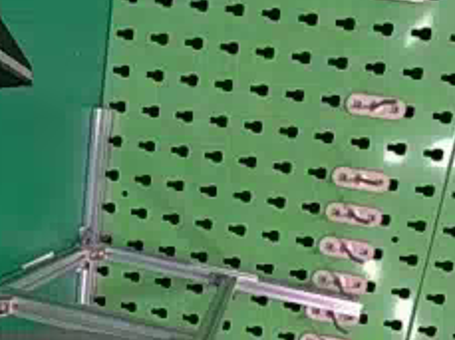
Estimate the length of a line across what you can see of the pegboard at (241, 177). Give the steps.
Physical span ≈ 46.8 cm
Edges: (114, 146), (432, 224)
Apparent span = √((432 − 114)² + (224 − 146)²) = 327 px
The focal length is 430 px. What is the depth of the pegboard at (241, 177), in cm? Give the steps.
Depth = focal length × physical span / apparent span = 430 × 46.8 / 327 = 61.5 cm
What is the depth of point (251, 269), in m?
0.636
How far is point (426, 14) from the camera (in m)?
0.551
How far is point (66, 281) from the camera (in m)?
0.615
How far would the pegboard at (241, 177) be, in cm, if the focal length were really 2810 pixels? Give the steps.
Depth = focal length × physical span / apparent span = 2810 × 46.8 / 327 = 402.2 cm
